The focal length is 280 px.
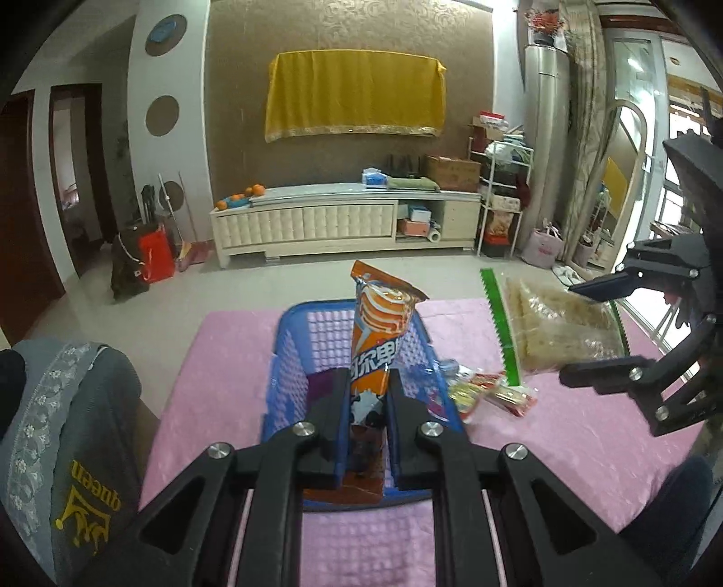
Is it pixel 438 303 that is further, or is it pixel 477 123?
pixel 477 123

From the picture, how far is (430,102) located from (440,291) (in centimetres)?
117.3

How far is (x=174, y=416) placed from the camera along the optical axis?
301 mm

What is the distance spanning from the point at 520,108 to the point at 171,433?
2.274m

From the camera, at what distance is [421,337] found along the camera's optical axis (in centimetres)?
29.4

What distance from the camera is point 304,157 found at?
1.502 m

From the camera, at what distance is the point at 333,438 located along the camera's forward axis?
73 millimetres

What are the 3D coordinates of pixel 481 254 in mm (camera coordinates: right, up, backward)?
(757, 319, -1685)

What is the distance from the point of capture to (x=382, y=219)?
1500 millimetres

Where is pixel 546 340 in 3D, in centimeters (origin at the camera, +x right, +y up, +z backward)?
(9.1, -1.9, -11.7)

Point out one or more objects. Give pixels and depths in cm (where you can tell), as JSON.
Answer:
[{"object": "orange ice-cream cone packet", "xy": [378, 325], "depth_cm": 10.4}, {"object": "blue basket", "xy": [289, 361], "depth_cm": 29.9}, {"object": "grey cushioned chair", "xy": [68, 434]}, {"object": "white sideboard", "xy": [344, 221], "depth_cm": 147.2}, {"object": "cracker pack", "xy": [561, 325], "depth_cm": 12.3}, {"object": "shelf rack", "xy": [489, 183], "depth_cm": 142.0}]

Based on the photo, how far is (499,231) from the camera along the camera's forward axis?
5.193ft

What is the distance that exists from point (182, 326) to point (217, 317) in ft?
2.655

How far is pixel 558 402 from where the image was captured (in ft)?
1.093

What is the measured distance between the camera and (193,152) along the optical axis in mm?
1293

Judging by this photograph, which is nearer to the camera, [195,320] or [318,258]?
[195,320]

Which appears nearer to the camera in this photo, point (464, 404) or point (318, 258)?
point (464, 404)

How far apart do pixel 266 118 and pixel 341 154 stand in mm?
520
